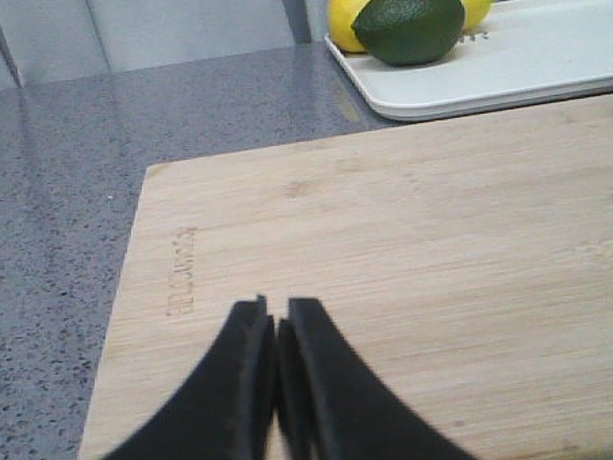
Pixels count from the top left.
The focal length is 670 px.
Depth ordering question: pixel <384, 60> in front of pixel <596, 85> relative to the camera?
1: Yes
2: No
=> 2
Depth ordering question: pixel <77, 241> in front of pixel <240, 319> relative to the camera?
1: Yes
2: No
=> 2
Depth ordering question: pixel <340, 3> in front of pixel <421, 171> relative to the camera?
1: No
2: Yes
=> 1
